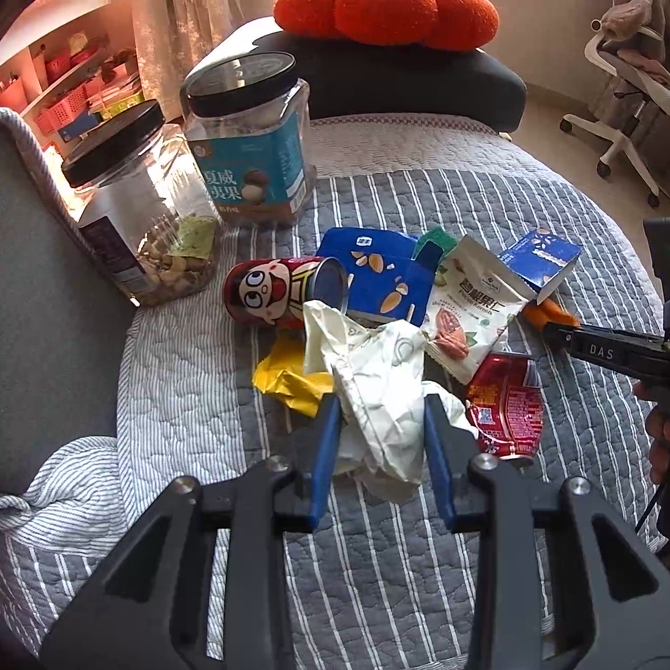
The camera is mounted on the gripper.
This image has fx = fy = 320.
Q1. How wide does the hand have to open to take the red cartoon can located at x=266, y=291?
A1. 47 mm

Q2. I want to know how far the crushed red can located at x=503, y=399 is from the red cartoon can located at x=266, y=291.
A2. 184 mm

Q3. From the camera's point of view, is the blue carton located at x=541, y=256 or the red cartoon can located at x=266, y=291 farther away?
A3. The blue carton

